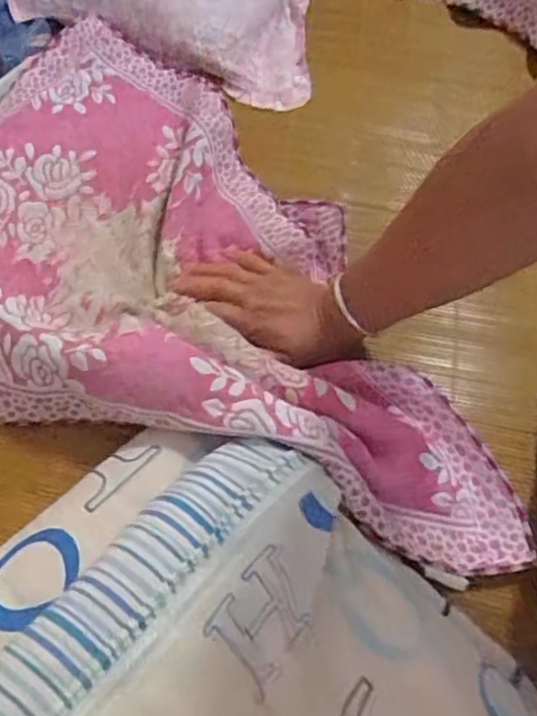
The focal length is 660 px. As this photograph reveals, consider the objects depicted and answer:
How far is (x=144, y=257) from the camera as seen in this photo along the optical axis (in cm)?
58.2

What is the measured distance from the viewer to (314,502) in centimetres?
45.2

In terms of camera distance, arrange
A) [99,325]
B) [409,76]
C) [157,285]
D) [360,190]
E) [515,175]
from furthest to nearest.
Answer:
[409,76] → [360,190] → [157,285] → [99,325] → [515,175]

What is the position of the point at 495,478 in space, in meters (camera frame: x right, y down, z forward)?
(0.170, 0.089, 0.551)

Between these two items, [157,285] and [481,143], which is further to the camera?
[157,285]

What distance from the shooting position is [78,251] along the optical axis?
0.556 m

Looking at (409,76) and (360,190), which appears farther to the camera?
(409,76)

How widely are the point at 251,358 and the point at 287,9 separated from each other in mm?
484

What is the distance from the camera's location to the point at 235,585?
0.415 m

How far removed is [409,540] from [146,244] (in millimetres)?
323

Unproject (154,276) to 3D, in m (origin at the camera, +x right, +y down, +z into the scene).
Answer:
(-0.103, -0.074, 0.579)

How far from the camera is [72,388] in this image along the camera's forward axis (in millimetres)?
480

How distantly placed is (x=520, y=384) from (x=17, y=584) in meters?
0.434

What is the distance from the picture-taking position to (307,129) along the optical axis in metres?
0.700

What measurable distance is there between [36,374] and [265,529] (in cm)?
19.5

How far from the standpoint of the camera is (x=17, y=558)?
1.446ft

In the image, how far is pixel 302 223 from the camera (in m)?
0.622

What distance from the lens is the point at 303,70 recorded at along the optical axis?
0.735 m

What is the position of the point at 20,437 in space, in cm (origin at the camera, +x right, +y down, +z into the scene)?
(-19.4, 6.1, 50.6)

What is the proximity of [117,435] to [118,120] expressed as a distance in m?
0.343

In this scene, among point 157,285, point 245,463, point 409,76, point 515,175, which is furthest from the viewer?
point 409,76

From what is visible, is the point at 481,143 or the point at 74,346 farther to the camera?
the point at 74,346

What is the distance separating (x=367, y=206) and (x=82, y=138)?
0.297 m
